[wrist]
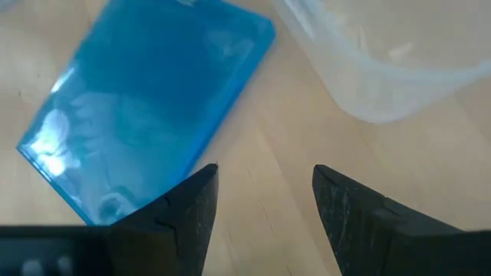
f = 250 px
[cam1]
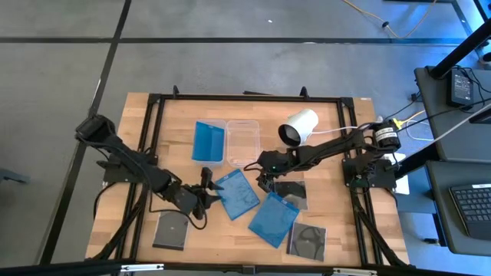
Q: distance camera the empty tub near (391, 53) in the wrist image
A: About 13.4 cm.
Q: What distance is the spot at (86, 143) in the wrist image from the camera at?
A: The spot at (86, 143) in the wrist image sits about 18.1 cm away.
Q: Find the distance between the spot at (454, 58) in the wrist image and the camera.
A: It's 12.4 cm away.
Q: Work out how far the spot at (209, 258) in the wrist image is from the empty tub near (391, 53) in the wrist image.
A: Around 15.5 cm.
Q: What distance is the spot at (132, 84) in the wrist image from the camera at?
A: It's 17.8 cm away.
